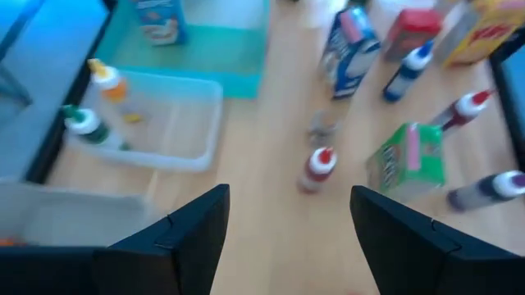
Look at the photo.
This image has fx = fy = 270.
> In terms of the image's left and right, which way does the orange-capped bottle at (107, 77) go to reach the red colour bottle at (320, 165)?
right
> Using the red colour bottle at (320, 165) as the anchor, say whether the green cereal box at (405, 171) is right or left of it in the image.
right
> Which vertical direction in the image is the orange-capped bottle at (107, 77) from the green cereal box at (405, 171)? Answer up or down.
up
